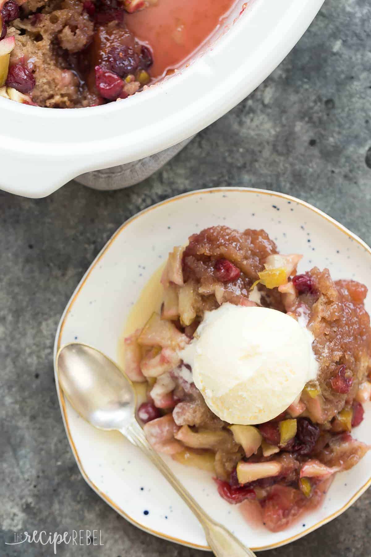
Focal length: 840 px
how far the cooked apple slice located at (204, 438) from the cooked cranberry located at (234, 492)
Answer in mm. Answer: about 29mm
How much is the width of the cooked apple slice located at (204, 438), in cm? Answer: about 0.9cm
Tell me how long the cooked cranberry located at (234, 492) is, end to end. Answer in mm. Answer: about 18mm
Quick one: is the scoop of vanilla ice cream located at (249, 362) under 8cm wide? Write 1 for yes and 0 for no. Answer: 1
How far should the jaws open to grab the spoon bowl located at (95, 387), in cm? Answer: about 2.8cm
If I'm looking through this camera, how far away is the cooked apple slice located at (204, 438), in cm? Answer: about 39.1cm
